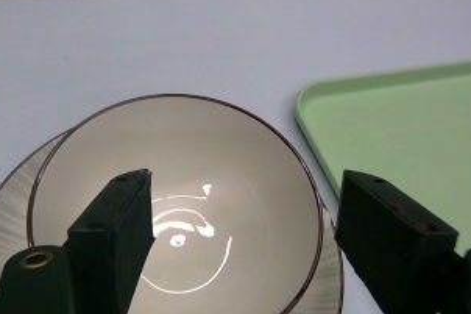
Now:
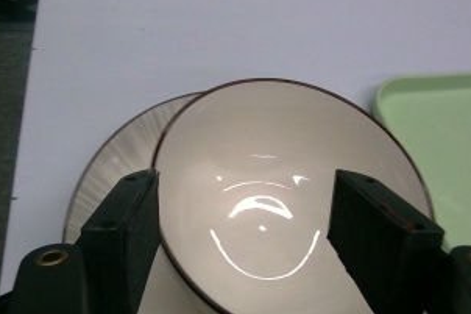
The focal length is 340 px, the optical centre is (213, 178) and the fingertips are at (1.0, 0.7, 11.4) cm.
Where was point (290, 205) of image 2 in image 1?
[205, 215]
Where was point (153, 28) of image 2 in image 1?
[74, 55]
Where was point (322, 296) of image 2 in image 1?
[231, 303]
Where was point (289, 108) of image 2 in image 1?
[186, 121]
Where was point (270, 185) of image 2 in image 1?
[184, 197]
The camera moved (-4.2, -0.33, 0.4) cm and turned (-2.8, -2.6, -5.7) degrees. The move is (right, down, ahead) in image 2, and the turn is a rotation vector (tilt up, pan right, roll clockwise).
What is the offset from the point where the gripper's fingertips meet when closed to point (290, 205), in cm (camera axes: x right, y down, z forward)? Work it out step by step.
In image 1: (205, 215)
Lens distortion: small
Corrected for the turn = (205, 215) rotated by (2.8, 2.6, 5.7) degrees = (218, 198)
Shift in x = 218 - 290 = -72 px
Pixels from centre = 218 - 213 = 5 px
Depth = (focal length * move right - pixels from centre * move ahead) / shift = (340 * (-4.2) - 5 * 0.4) / (-72) = (-1428 - 2) / (-72) = -1430 / (-72) = 19.9 cm
Right of the camera = (x - centre x) * depth / focal length = (290 - 213) * 19.9 / 340 = 4.5 cm
Down from the camera = (y - centre y) * depth / focal length = (205 - 178) * 19.9 / 340 = 1.6 cm
Offset = (right, down, depth) - fingertips = (4.5, 1.6, 19.9) - (1.0, 0.7, 11.4) = (3.5, 0.9, 8.5) cm
Between the fingers? no
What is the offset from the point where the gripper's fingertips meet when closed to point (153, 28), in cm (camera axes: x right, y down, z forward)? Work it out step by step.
In image 1: (74, 55)
Lens distortion: small
Corrected for the turn = (74, 55) rotated by (2.8, 2.6, 5.7) degrees = (103, 26)
Shift in x = 103 - 153 = -50 px
Pixels from centre = 103 - 213 = -110 px
Depth = (focal length * move right - pixels from centre * move ahead) / shift = (340 * (-4.2) - (-110) * 0.4) / (-50) = (-1428 - (-44)) / (-50) = -1384 / (-50) = 27.7 cm
Right of the camera = (x - centre x) * depth / focal length = (153 - 213) * 27.7 / 340 = -4.9 cm
Down from the camera = (y - centre y) * depth / focal length = (28 - 178) * 27.7 / 340 = -12.2 cm
Offset = (right, down, depth) - fingertips = (-4.9, -12.2, 27.7) - (1.0, 0.7, 11.4) = (-5.9, -12.9, 16.3) cm
Between the fingers? no
